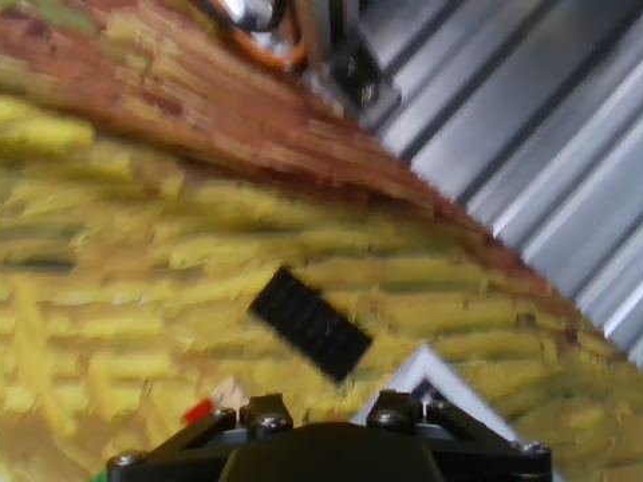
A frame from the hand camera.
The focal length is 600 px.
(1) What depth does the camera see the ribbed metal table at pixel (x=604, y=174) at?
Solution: 0.330 m
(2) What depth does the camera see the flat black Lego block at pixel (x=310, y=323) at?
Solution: 0.328 m
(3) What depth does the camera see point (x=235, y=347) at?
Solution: 0.329 m
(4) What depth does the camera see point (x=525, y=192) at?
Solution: 0.331 m
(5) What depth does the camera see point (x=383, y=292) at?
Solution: 0.327 m
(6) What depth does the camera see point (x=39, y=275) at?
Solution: 0.335 m
